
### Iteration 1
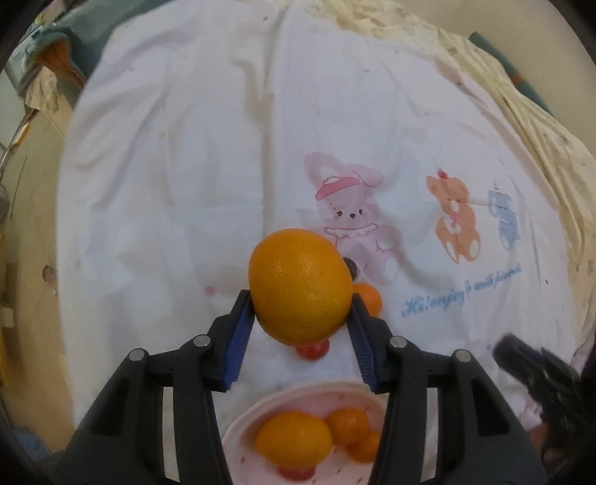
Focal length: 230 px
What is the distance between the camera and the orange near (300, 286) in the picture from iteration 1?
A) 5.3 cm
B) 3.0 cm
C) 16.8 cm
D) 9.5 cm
D)
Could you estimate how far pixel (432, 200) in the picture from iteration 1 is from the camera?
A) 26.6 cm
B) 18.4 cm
A)

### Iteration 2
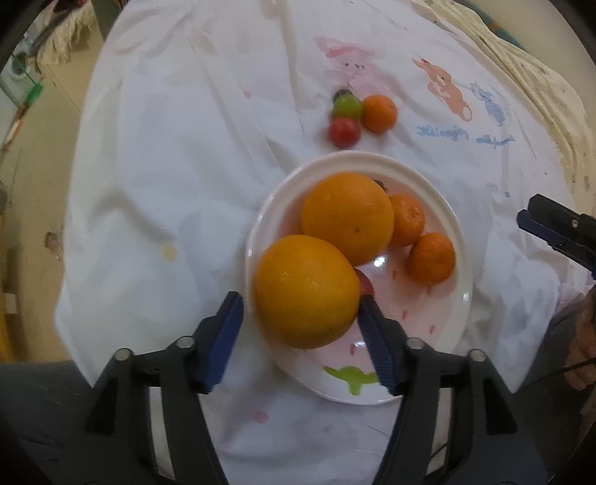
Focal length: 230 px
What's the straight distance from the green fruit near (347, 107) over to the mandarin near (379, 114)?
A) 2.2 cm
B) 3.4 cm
B)
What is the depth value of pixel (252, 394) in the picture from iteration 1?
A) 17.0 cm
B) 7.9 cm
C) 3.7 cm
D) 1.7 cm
A)
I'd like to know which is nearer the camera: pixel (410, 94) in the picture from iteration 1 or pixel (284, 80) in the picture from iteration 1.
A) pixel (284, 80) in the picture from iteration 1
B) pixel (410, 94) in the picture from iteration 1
A)
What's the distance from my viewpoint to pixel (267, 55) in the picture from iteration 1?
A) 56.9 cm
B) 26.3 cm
B)
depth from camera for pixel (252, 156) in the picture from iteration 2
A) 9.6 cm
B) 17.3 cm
B)
